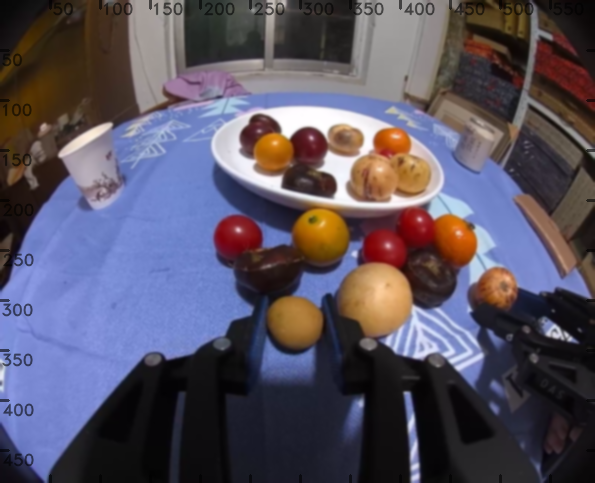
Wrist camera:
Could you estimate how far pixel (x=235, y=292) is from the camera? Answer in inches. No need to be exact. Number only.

6

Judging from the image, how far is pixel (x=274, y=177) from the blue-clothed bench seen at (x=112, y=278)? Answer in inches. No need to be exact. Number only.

7

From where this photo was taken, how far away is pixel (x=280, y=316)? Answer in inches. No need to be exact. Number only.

4

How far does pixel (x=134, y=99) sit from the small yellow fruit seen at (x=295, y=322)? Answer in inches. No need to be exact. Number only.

59

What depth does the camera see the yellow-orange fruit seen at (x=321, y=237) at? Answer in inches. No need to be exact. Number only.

5

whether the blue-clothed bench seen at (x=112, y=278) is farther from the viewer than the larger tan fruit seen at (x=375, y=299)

yes

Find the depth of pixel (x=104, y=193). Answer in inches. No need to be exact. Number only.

7

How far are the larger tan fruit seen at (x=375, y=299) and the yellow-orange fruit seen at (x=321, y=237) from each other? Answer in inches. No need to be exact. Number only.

2

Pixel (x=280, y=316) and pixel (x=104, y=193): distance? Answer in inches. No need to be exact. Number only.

9

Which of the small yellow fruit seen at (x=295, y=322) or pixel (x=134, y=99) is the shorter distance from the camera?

small yellow fruit seen at (x=295, y=322)

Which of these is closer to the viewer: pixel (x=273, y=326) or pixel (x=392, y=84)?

pixel (x=273, y=326)

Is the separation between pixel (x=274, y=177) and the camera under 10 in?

yes

